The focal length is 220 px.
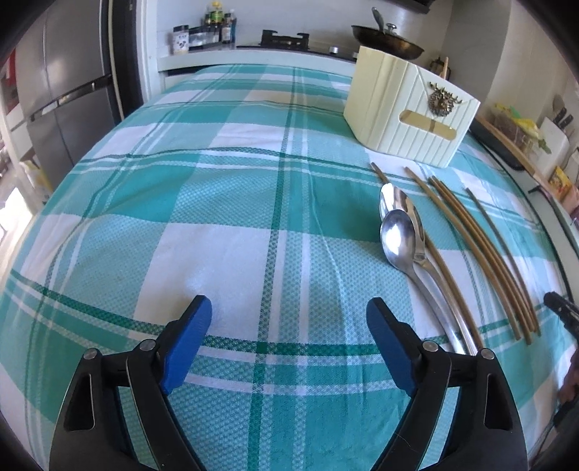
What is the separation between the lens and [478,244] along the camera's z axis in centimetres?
17.5

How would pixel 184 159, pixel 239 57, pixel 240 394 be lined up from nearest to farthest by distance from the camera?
pixel 240 394
pixel 184 159
pixel 239 57

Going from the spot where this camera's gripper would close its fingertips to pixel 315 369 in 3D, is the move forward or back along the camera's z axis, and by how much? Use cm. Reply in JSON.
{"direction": "back", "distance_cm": 2.7}

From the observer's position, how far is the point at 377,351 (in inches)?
4.36

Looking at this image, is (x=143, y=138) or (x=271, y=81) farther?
(x=271, y=81)

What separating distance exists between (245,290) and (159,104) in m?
0.384

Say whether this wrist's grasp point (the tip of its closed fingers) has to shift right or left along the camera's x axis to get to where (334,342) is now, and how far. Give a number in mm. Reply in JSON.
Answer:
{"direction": "right", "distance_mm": 26}

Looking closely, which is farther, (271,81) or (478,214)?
(271,81)

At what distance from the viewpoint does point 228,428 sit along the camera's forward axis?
0.077 meters

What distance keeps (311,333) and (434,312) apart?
92 millimetres

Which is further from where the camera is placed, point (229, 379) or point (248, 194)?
point (248, 194)

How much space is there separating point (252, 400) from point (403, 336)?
0.253 ft

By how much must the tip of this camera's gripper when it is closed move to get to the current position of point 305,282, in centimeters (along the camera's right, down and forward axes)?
(1.1, -0.9, 0.4)

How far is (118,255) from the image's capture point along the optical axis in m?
0.125

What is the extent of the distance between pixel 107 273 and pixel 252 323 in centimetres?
10.7

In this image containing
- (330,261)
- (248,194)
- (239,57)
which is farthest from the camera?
(239,57)

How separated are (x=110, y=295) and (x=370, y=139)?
11.81 inches

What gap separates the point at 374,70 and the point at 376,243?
206 millimetres

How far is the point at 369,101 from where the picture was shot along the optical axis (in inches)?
8.52

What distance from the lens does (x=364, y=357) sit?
109 mm

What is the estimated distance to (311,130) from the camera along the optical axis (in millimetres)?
257

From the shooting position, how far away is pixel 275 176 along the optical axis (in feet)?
0.629

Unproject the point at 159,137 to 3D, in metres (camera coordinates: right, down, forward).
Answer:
(-0.157, -0.126, 0.222)

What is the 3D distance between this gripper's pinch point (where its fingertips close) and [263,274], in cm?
2.0

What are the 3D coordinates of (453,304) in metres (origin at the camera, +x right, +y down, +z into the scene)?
(0.128, 0.050, 0.131)

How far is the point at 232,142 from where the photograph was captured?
0.726 ft

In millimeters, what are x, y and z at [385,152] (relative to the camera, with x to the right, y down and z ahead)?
(125, -110, 249)
